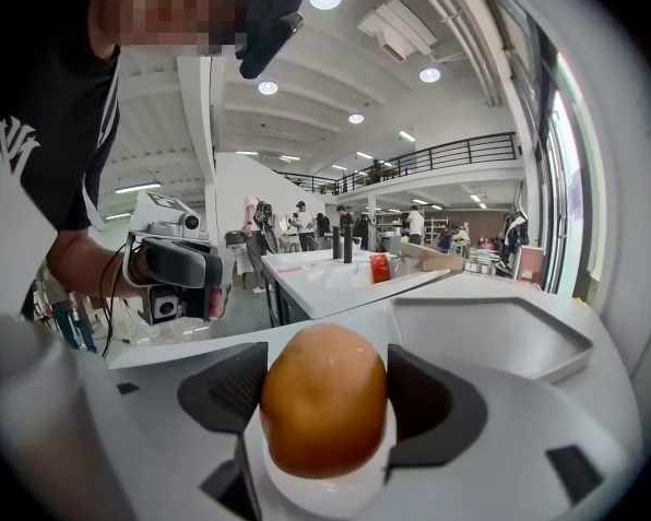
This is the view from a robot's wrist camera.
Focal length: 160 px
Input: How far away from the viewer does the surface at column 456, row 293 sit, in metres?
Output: Approximately 0.421 metres.
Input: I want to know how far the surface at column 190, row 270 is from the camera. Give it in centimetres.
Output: Approximately 10.3 centimetres.
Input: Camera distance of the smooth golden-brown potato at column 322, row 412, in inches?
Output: Approximately 2.2 inches.
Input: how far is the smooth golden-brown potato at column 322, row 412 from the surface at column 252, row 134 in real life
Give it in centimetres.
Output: Approximately 763.7 centimetres.
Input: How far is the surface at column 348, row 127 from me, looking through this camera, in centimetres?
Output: Approximately 523.8 centimetres.
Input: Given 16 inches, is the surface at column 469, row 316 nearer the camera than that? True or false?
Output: True.
